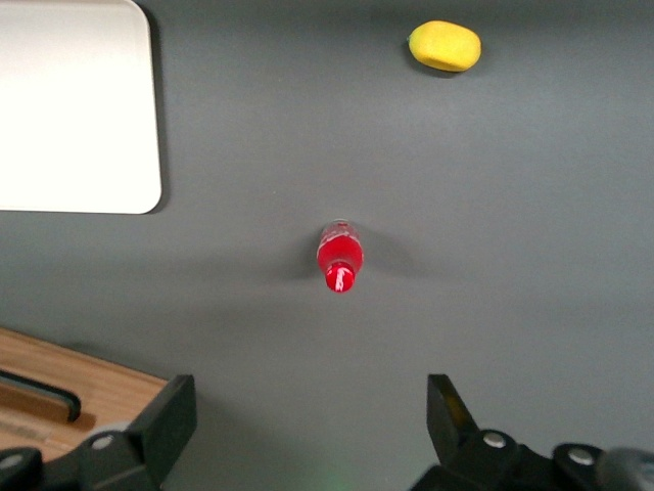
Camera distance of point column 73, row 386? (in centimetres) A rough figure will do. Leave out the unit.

53

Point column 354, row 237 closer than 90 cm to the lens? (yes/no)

yes

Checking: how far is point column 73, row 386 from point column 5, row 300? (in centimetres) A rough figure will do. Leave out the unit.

17

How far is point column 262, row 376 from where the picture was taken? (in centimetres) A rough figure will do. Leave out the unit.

59

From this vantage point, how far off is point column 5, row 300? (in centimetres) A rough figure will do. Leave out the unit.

57

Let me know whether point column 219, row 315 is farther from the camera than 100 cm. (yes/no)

no

